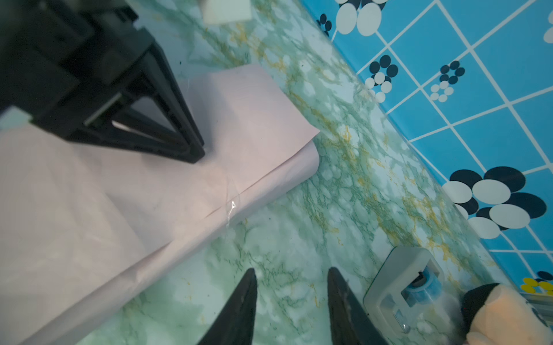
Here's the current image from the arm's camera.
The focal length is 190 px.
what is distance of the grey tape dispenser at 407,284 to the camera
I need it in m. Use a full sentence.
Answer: From the viewpoint of this photo, the grey tape dispenser at 407,284 is 0.26 metres away.
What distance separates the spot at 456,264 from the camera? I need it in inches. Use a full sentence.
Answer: The distance between the lens and the spot at 456,264 is 14 inches.
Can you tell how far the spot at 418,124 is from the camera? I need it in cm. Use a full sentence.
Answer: Along the camera's viewing axis, the spot at 418,124 is 44 centimetres out.
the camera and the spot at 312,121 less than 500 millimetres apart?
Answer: Yep
